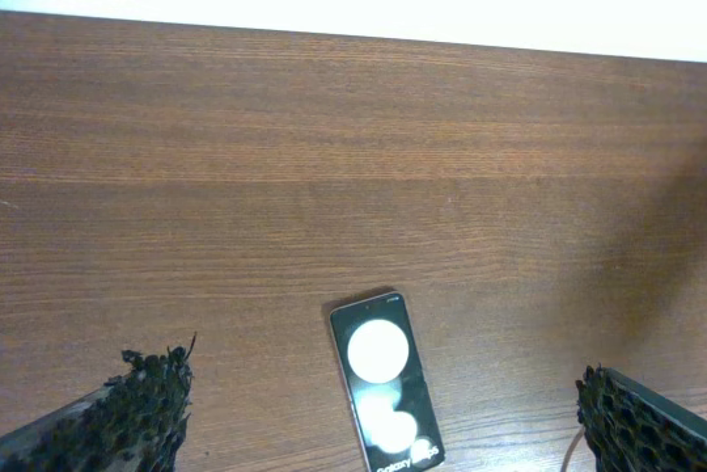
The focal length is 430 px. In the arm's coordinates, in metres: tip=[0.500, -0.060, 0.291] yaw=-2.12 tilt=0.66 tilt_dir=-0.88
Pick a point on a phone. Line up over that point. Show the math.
Phone: pixel (397, 425)
Going straight down, the gripper lands at: (311, 324)
Offset right in the image ≈ 0.081 m
Offset up in the image ≈ -0.090 m
Image right, in the arm's axes = (cos(yaw), sin(yaw)) = (cos(-2.12), sin(-2.12)) = (-0.522, -0.853)
Image up, in the arm's axes = (-sin(yaw), cos(yaw)) = (0.853, -0.522)
Move = offset right × image right + offset up × image up = 0.081 × (-0.522, -0.853) + (-0.090) × (0.853, -0.522) = (-0.119, -0.022) m
Goal = tip + move = (0.500, -0.060) + (-0.119, -0.022) = (0.381, -0.082) m
Length of the move = √((-0.119)² + (-0.022)²) = 0.121 m
Lined up before moving (within 0.02 m)? 0.121 ≥ 0.02, so no
